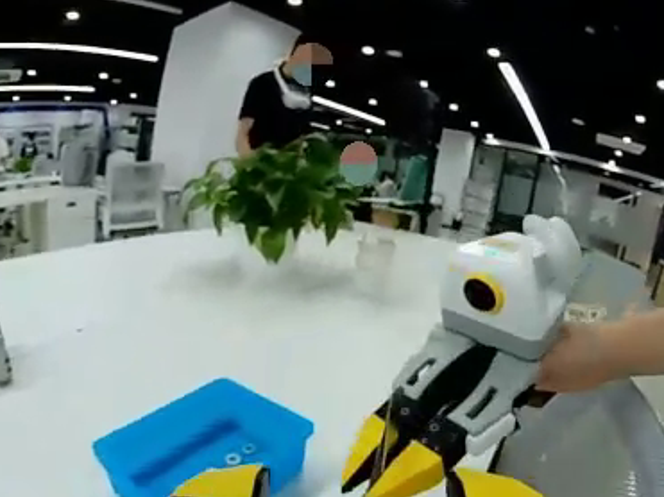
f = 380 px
Question: How much farther than the point at (167,269) is the point at (165,215) from the camera?
Answer: About 2037 millimeters further away.

Question: From where this photo was taken, how far away is the point at (156,487)?
Answer: Close to 255 millimeters.

Question: distance from camera to the point at (562,154)?
Answer: The point at (562,154) sits about 4784 millimeters away.

Question: Give me the direct distance from the point at (562,154) to the point at (165,215).
Answer: Estimated: 5266 millimeters.

Question: I'm trying to tell which is farther from the camera, the point at (85,424) or the point at (623,222).
Answer: Farther: the point at (623,222)

